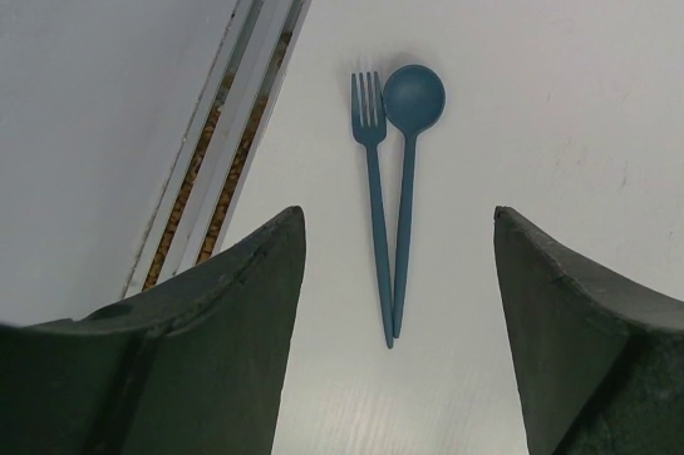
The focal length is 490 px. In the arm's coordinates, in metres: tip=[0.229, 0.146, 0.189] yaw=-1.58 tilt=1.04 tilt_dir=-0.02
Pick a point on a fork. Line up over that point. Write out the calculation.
Fork: pixel (369, 129)
Where the gripper would land: (394, 231)
Error right in the picture: about -0.017 m
Error up in the picture: about 0.069 m
Picture right, in the arm's axes = (cos(yaw), sin(yaw)) = (cos(-1.58), sin(-1.58)) = (-0.009, -1.000)
Picture up, in the arm's axes = (-sin(yaw), cos(yaw)) = (1.000, -0.009)
Move = error right * picture right + error up * picture up = -0.017 * (-0.009, -1.000) + 0.069 * (1.000, -0.009) = (0.069, 0.016) m
Target = tip + move = (0.229, 0.146) + (0.069, 0.016) = (0.298, 0.162) m
Distance to move = sqrt(0.069^2 + 0.016^2) = 0.071 m
Already lined up (within 0.02 m)? 0.071 >= 0.02, so no
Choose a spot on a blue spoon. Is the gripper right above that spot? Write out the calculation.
Blue spoon: pixel (414, 94)
Where the gripper would land: (394, 231)
Error right in the picture: about 0.014 m
Error up in the picture: about 0.090 m
Picture right, in the arm's axes = (cos(yaw), sin(yaw)) = (cos(-1.58), sin(-1.58)) = (-0.009, -1.000)
Picture up, in the arm's axes = (-sin(yaw), cos(yaw)) = (1.000, -0.009)
Move = error right * picture right + error up * picture up = 0.014 * (-0.009, -1.000) + 0.090 * (1.000, -0.009) = (0.090, -0.015) m
Target = tip + move = (0.229, 0.146) + (0.090, -0.015) = (0.319, 0.131) m
Distance to move = sqrt(0.090^2 + (-0.015)^2) = 0.091 m
Lined up (within 0.02 m)? 0.091 >= 0.02, so no
